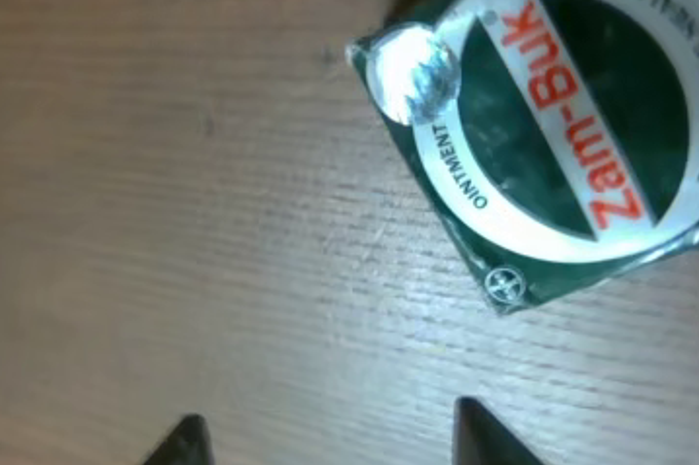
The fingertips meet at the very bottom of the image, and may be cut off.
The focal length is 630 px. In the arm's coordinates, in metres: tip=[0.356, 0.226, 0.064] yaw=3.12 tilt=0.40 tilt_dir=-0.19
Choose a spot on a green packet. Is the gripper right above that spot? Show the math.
Green packet: pixel (583, 84)
Going straight down, the gripper lands at: (431, 272)
Error right in the image ≈ 0.029 m
Error up in the image ≈ 0.052 m
Image right, in the arm's axes = (cos(yaw), sin(yaw)) = (cos(3.12), sin(3.12)) = (-1.000, 0.022)
Image up, in the arm's axes = (-sin(yaw), cos(yaw)) = (-0.022, -1.000)
Move = error right × image right + error up × image up = 0.029 × (-1.000, 0.022) + 0.052 × (-0.022, -1.000) = (-0.030, -0.051) m
New position = tip + move = (0.356, 0.226) + (-0.030, -0.051) = (0.326, 0.175) m
Length of the move = √((-0.030)² + (-0.051)²) = 0.059 m
Lined up (within 0.02 m)? 0.059 ≥ 0.02, so no
